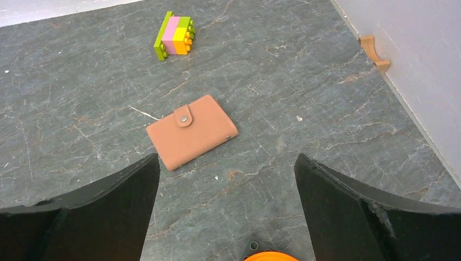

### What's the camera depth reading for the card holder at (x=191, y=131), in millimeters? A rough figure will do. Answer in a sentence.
The card holder at (x=191, y=131) is at a depth of 316 mm.

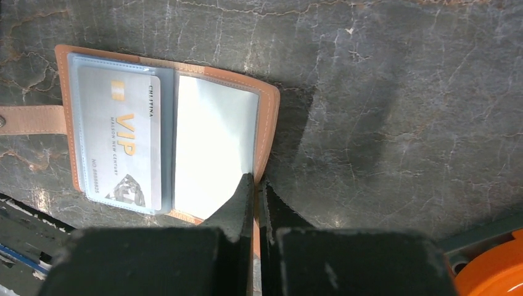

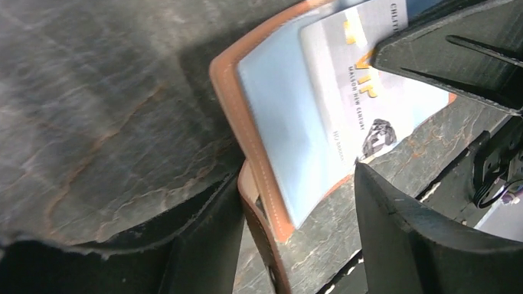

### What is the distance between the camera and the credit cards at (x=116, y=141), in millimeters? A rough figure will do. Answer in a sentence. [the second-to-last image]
The credit cards at (x=116, y=141) has a depth from the camera of 167 mm.

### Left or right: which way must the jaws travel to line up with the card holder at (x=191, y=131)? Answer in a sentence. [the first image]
Compared with the jaws, the card holder at (x=191, y=131) is off to the left.

